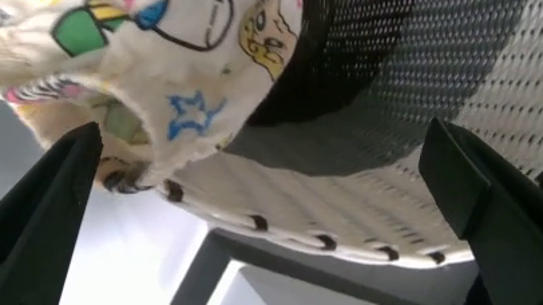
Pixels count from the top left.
1. Is the point at (329,237) more distant from the camera than 60 centimetres?
A) No
B) Yes
A
2. How far is the point at (483,62) from me, looking through this camera?
A) 92.6 centimetres
B) 45.3 centimetres
C) 64.8 centimetres
D) 132.3 centimetres
B
3. Say the depth of the point at (507,38).
A) 45.2 centimetres
B) 65.1 centimetres
A
4. From this vantage point, how far off is the point at (257,257)?
A) 136.4 centimetres
B) 20.1 centimetres
C) 72.0 centimetres
D) 38.1 centimetres
C
